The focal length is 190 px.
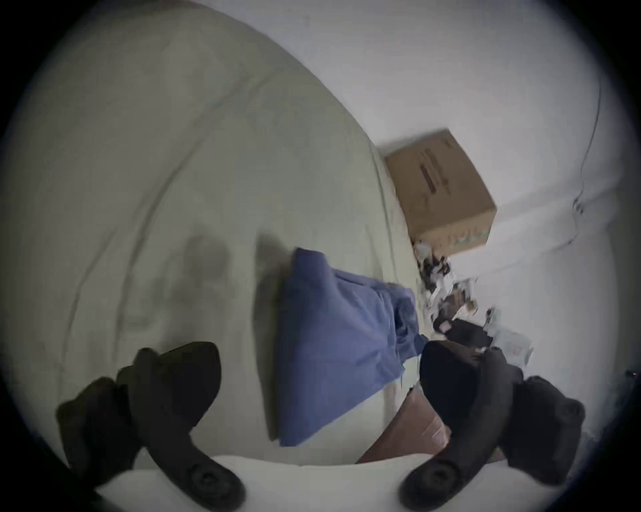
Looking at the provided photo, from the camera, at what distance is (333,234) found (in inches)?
10.49

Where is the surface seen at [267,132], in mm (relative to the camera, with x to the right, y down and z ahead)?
(-70, -165, 211)

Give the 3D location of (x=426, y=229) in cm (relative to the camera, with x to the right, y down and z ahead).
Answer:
(53.0, -13.8, 85.6)

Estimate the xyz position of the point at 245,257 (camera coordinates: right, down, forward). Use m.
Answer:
(-0.060, 0.001, 0.145)

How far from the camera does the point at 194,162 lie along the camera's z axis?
124 mm

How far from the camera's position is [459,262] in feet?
7.082

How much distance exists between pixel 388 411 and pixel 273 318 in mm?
336

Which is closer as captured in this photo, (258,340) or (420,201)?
(258,340)

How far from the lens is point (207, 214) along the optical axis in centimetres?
12.7

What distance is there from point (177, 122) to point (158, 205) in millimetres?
93

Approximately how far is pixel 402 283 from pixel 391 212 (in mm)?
295

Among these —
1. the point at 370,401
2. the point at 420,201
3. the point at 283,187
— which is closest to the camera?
the point at 283,187

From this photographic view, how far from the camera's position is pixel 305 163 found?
26.3 centimetres

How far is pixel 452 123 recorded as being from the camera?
31.10 inches

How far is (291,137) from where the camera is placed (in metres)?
0.256

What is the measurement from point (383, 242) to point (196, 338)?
17.29 inches

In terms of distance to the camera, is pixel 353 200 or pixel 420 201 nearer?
pixel 353 200

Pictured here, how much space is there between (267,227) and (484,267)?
3378mm

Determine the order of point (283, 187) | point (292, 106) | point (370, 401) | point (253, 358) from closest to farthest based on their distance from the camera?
point (253, 358)
point (283, 187)
point (370, 401)
point (292, 106)

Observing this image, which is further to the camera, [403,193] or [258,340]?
[403,193]

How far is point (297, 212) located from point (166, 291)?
6.33 inches

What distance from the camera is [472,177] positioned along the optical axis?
2.385 ft

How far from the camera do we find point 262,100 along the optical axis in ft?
0.730
